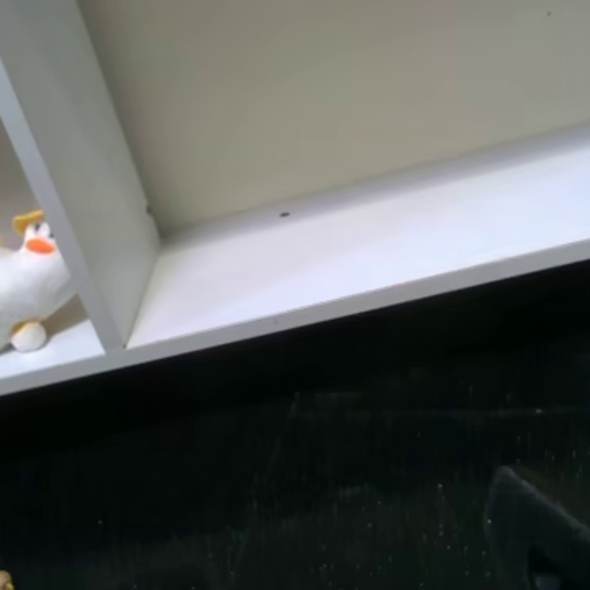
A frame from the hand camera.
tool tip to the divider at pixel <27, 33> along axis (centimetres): 25.0
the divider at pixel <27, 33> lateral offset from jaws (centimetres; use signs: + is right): -12.4
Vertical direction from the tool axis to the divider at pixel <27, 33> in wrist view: up
